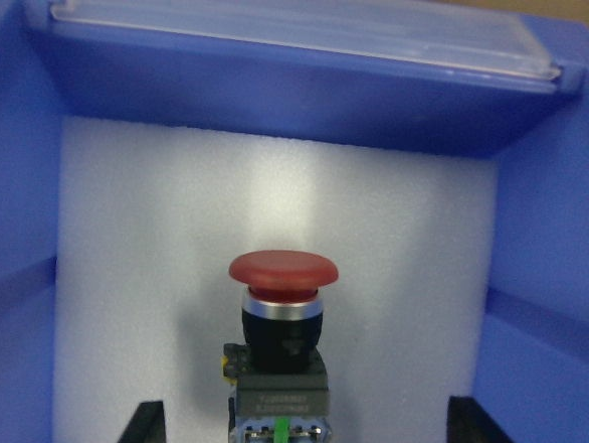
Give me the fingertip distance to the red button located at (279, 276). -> Approx. 0.047 metres
